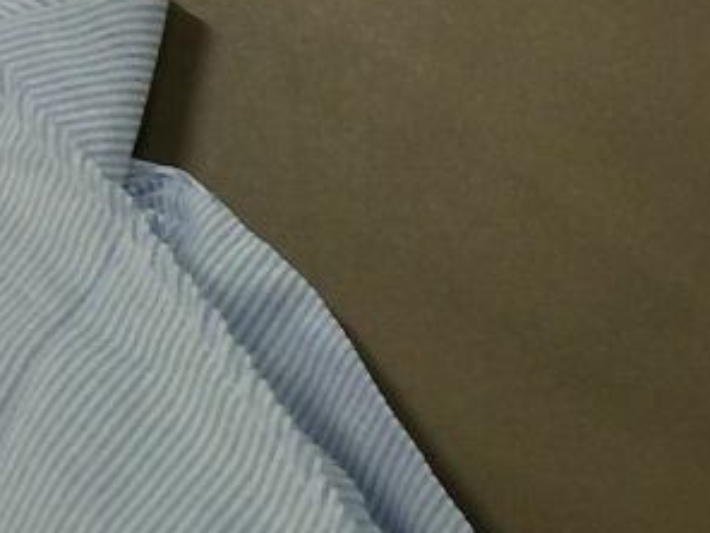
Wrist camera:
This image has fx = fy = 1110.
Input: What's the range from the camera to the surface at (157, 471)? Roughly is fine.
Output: 20 centimeters
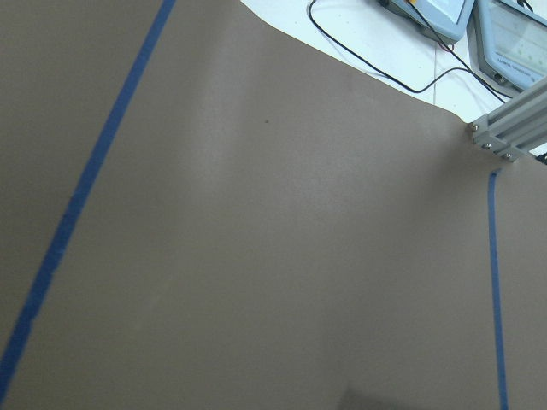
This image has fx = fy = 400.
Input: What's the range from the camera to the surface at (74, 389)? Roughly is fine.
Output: 25 centimeters
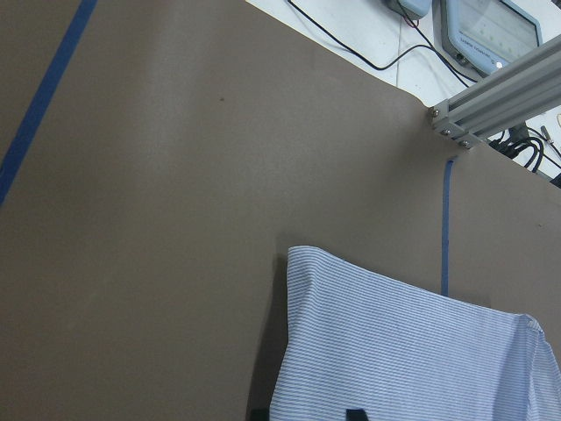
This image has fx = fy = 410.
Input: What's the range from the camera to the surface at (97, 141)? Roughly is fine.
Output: 29 centimeters
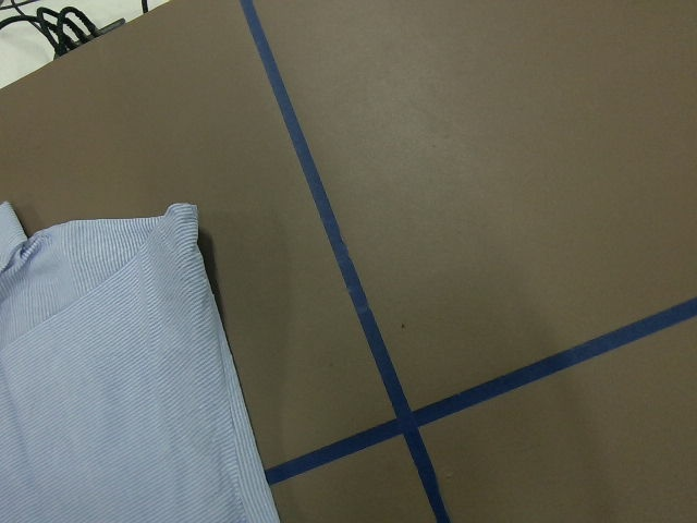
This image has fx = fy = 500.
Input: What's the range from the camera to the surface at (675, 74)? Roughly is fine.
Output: 34 centimeters
